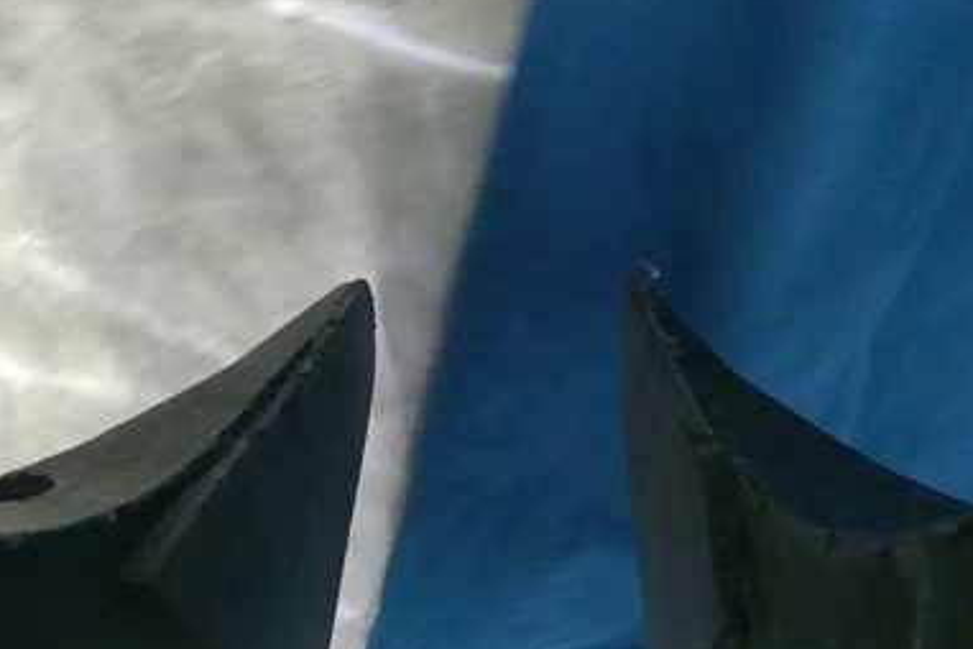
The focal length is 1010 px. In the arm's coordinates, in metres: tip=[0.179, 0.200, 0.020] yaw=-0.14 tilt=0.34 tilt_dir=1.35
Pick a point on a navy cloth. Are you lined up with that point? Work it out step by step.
Navy cloth: pixel (925, 49)
Going straight down, the gripper lands at: (493, 265)
Error right in the picture ≈ 0.062 m
Error up in the picture ≈ 0.036 m
Picture right, in the arm's axes = (cos(yaw), sin(yaw)) = (cos(-0.14), sin(-0.14)) = (0.990, -0.140)
Picture up, in the arm's axes = (-sin(yaw), cos(yaw)) = (0.140, 0.990)
Move = error right × picture right + error up × picture up = 0.062 × (0.990, -0.140) + 0.036 × (0.140, 0.990) = (0.066, 0.027) m
New position = tip + move = (0.179, 0.200) + (0.066, 0.027) = (0.245, 0.227) m
Length of the move = √(0.066² + 0.027²) = 0.071 m
Lined up (within 0.02 m)? 0.071 ≥ 0.02, so no
